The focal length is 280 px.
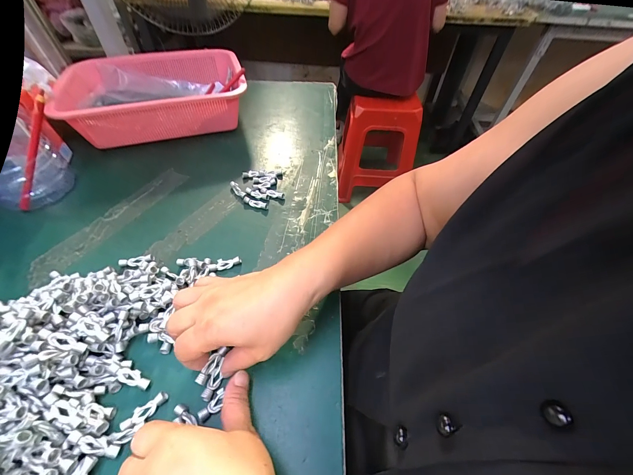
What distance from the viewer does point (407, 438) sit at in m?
0.17

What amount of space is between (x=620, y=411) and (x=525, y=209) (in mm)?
105

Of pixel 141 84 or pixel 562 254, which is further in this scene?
pixel 141 84

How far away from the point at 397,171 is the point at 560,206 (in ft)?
4.34

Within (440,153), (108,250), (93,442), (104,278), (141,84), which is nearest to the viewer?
(93,442)

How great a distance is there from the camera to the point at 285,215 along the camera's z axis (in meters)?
0.40

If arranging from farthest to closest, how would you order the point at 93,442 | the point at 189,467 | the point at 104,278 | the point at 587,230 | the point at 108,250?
the point at 108,250 → the point at 104,278 → the point at 93,442 → the point at 189,467 → the point at 587,230

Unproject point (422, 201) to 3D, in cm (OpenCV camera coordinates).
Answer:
(11.4, -3.9, 30.1)

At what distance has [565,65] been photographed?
1.52 metres

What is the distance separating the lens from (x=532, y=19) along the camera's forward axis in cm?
133.8

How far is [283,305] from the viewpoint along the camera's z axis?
0.727 ft

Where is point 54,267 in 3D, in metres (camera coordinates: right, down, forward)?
(-0.315, 0.035, 0.334)

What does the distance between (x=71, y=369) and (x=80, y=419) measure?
43mm

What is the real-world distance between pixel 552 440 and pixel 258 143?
50.7 centimetres

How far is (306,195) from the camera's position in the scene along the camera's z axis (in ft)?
1.39

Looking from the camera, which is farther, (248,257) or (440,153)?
(440,153)

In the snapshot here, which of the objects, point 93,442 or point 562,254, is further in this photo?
point 93,442

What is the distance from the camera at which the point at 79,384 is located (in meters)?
0.24

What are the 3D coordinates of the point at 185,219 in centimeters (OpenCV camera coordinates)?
(-18.1, -2.5, 38.6)

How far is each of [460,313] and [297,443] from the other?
17.0cm

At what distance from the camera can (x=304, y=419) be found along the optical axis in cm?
24.0

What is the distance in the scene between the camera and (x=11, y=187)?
36.8 centimetres

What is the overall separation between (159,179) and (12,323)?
259mm
